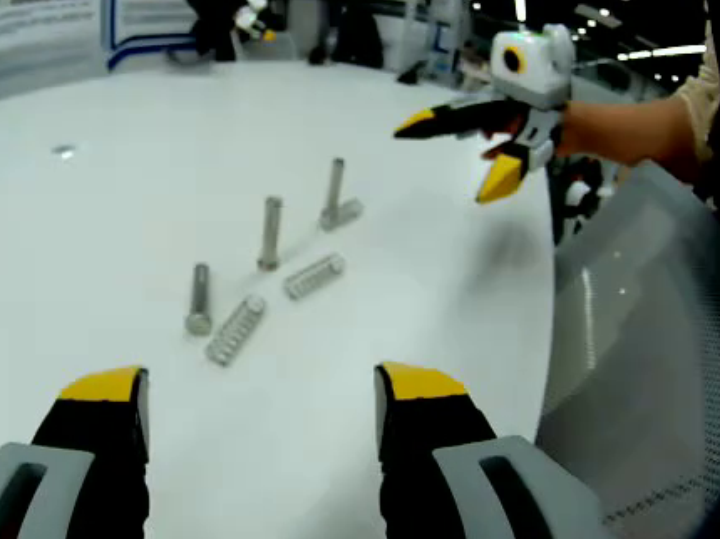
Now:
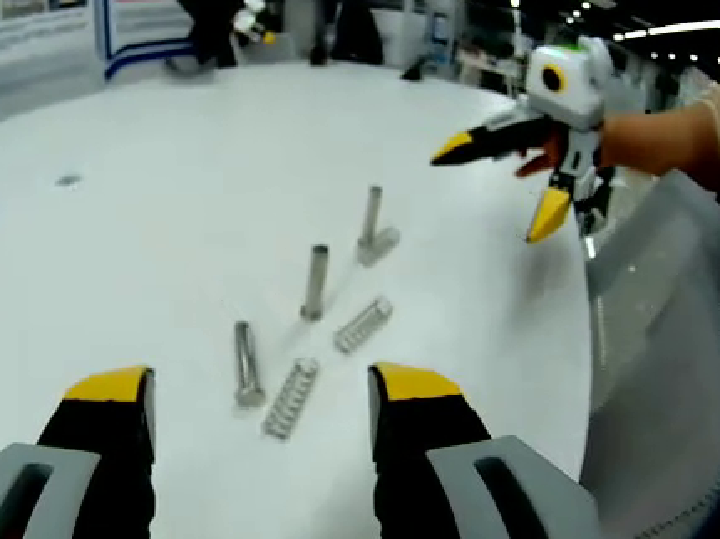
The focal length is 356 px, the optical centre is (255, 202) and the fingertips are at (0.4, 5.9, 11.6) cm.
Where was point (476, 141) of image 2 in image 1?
[438, 117]
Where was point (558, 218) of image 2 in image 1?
[511, 183]
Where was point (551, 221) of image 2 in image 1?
[503, 185]
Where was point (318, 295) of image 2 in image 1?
[274, 247]
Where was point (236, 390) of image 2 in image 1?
[186, 318]
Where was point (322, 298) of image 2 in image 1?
[277, 250]
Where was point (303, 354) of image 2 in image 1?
[252, 293]
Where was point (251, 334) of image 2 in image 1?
[207, 273]
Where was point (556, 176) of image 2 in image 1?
[510, 146]
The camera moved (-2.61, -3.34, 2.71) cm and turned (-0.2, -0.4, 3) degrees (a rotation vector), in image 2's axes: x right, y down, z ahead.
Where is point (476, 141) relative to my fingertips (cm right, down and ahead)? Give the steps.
Same point in image 1: (438, 117)
Lens distortion: too large to triangulate
Estimated depth ≈ 26.8 cm
Right of the camera ≈ 19.5 cm
Down from the camera ≈ -5.4 cm
From the fingertips = (right, down, depth) - fingertips = (19.5, -5.4, 26.8) - (0.4, 5.9, 11.6) = (19.1, -11.3, 15.2) cm
Is that point where the fingertips would close? no
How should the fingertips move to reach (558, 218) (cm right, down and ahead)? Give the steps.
Same point in image 1: (511, 183)
Lens distortion: too large to triangulate
Estimated depth ≈ 17.7 cm
Right of the camera ≈ 20.6 cm
Down from the camera ≈ 1.1 cm
From the fingertips = (right, down, depth) - fingertips = (20.6, 1.1, 17.7) - (0.4, 5.9, 11.6) = (20.2, -4.8, 6.1) cm
Is that point where the fingertips would close? no
